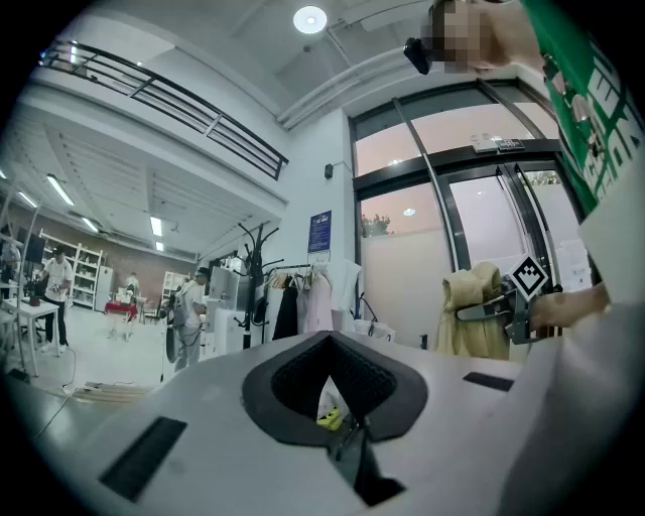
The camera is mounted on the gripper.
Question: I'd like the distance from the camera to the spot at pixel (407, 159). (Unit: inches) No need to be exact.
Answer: 57 in.

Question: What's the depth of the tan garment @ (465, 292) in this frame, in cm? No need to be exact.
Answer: 21 cm.

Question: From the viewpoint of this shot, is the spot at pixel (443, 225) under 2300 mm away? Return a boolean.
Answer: True

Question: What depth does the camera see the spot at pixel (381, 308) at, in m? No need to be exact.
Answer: 1.39 m.

